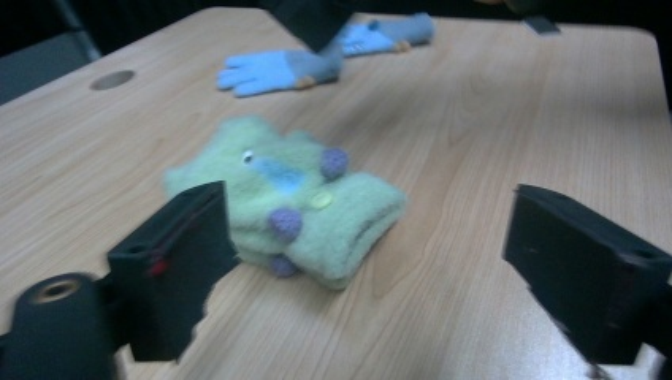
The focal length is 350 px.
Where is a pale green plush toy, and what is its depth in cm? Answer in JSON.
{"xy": [314, 211], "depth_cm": 16.7}
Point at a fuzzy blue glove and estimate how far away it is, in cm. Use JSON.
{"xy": [389, 35], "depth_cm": 36.7}
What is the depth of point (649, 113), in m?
0.242
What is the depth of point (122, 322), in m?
0.066
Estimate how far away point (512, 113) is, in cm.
26.0
